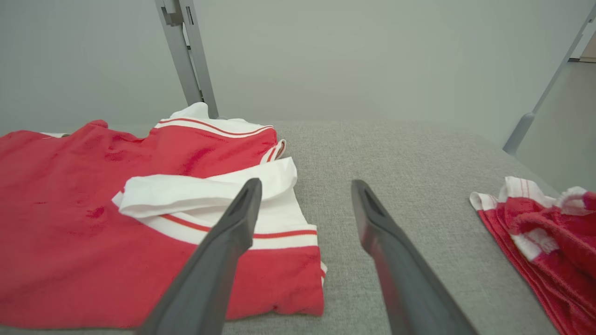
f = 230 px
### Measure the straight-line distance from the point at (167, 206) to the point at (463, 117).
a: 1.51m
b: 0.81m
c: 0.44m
b

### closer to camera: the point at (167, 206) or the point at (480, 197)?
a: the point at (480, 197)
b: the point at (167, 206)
b

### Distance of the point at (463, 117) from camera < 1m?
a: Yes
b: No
a

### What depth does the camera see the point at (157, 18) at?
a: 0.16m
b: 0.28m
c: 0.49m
c

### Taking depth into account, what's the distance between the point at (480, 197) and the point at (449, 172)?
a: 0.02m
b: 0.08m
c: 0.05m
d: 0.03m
c

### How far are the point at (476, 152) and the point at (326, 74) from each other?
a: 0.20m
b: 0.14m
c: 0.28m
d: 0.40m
d

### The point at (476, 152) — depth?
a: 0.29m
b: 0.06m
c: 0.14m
a

